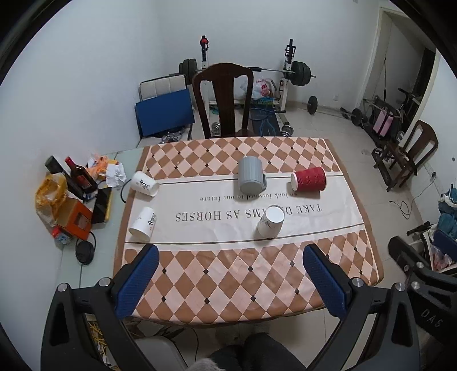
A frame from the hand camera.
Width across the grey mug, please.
8.9 cm

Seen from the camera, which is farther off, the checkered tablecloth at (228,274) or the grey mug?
The grey mug

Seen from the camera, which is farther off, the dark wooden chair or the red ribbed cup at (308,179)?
The dark wooden chair

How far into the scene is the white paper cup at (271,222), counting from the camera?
44.0 cm

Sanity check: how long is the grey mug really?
13.0 cm

